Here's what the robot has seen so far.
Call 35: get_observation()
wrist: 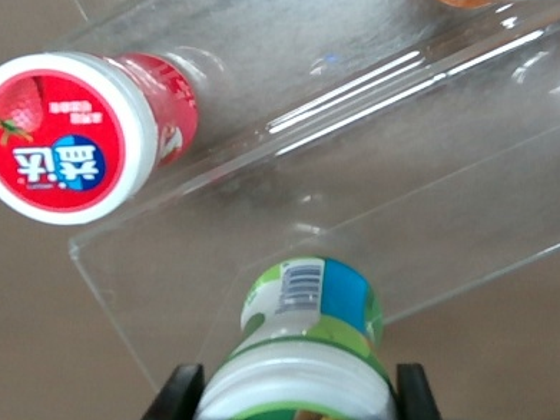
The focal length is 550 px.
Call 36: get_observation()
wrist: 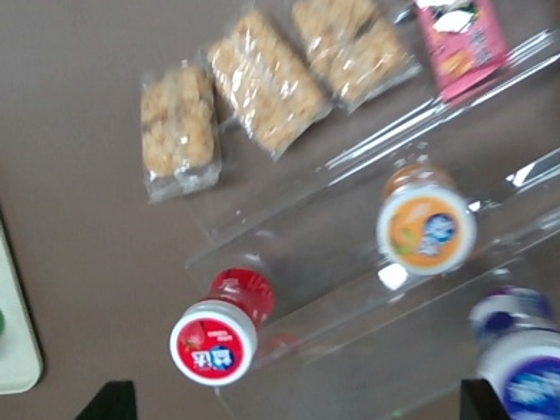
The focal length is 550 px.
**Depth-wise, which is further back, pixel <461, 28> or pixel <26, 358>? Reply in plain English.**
In terms of distance to the camera, between pixel <461, 28> and pixel <26, 358> the larger belongs to pixel <26, 358>.

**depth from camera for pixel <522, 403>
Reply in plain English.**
Pixel <522, 403> is at a depth of 26.7 cm.

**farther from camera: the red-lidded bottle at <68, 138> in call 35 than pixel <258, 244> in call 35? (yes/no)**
No.

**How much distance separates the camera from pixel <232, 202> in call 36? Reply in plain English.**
The camera is separated from pixel <232, 202> in call 36 by 52.0 cm.

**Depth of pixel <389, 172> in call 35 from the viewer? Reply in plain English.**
Pixel <389, 172> in call 35 has a depth from the camera of 19.8 cm.

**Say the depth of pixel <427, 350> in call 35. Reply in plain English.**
The range from the camera to pixel <427, 350> in call 35 is 36.8 cm.

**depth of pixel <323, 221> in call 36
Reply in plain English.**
Pixel <323, 221> in call 36 is at a depth of 50.5 cm.

